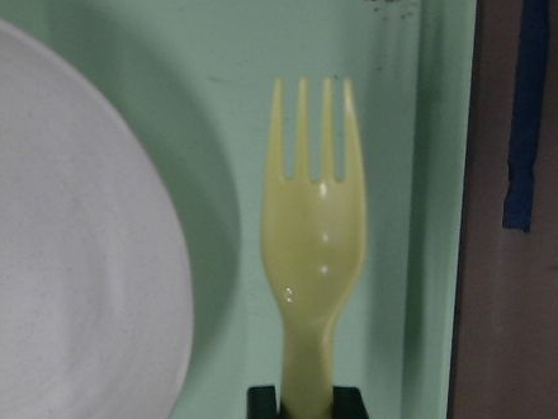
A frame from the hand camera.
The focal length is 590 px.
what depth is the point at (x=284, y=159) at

The depth is 18.9 centimeters.

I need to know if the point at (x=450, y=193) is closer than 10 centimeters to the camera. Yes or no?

No.

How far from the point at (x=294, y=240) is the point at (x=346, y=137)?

Straight line: 3.3 centimeters.

